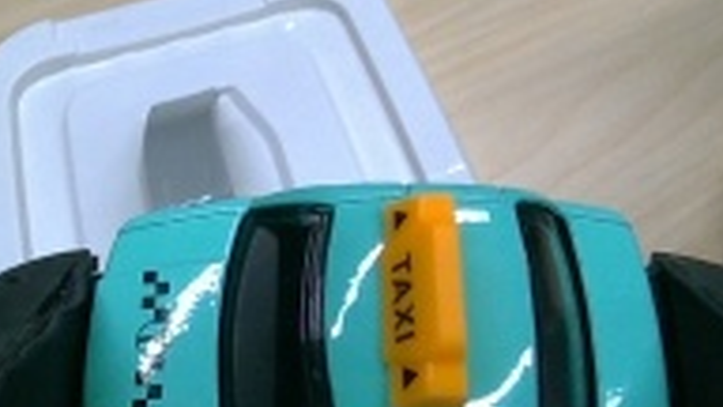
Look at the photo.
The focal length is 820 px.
Estimate the real-world distance between the surface at (x=295, y=126) and the surface at (x=657, y=69). (Unit: mm)
Answer:
140 millimetres
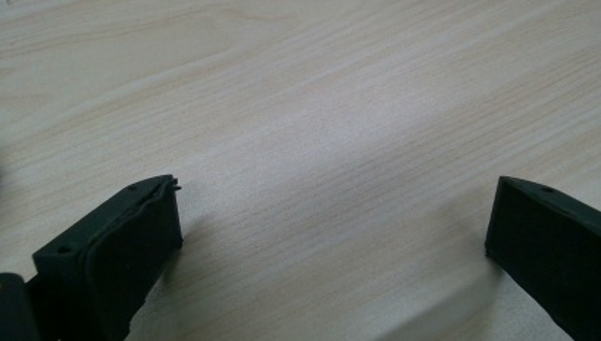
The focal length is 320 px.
Estimate the real-world distance between the surface at (x=326, y=160) and the surface at (x=46, y=150). (Unit: mm)
Answer:
100 millimetres
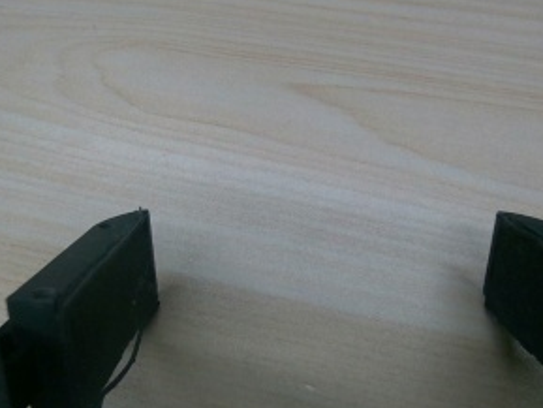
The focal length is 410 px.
Estimate the real-world distance between the surface at (x=496, y=158) and the surface at (x=448, y=288). (Unit: mm)
Answer:
46 millimetres
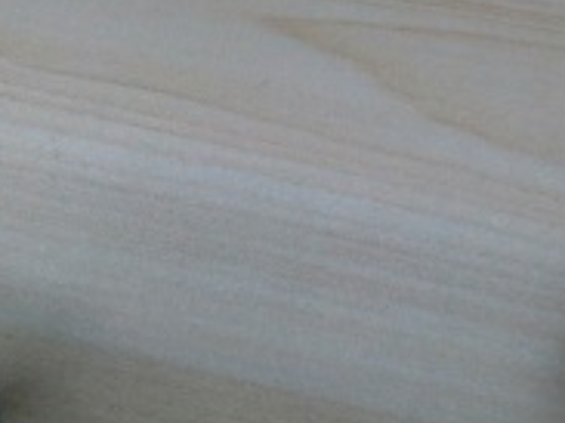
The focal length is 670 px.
Estimate the real-world distance between the surface at (x=4, y=4) and the surface at (x=375, y=353). (Unit: mm)
Answer:
99 millimetres
